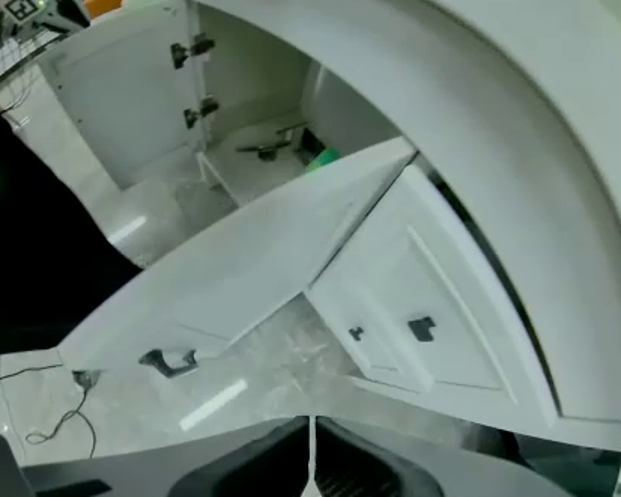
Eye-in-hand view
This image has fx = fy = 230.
* **closer one (the surface at (x=205, y=216), the surface at (x=257, y=356)):** surface at (x=257, y=356)
* **the surface at (x=275, y=335) camera distance (centimeters):** 74
* **the surface at (x=236, y=396) depth (centimeters):** 62
* **camera-to-surface at (x=280, y=410) distance (centimeters):** 63
* **the surface at (x=206, y=375) depth (from camera) (centimeters):** 64
